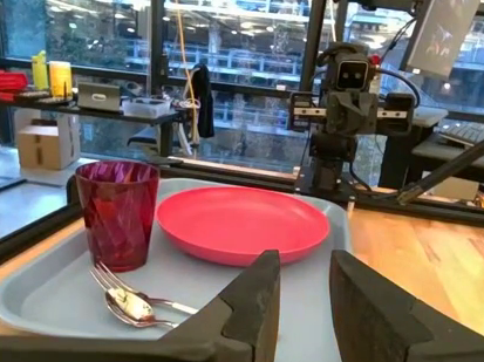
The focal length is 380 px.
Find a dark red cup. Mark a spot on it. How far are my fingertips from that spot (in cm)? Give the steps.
Where the fingertips would meet: pixel (303, 266), depth ~ 11.0 cm
Dark red cup: pixel (117, 184), depth ~ 40.8 cm
Forward = object depth - fingertip depth = 40.8 - 11.0 = 29.8 cm
Right of the fingertips ~ -17.2 cm
Down from the fingertips ~ -3.6 cm
Straight-line distance = sqrt(forward**2 + right**2 + down**2) = sqrt(29.8**2 + (-17.2)**2 + (-3.6)**2) = 34.6 cm
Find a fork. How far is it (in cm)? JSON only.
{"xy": [156, 301], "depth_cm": 39.5}
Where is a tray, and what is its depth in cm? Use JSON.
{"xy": [47, 298], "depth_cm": 38.2}
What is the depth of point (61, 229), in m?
0.52
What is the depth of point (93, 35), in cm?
331.7
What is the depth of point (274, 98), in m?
3.35
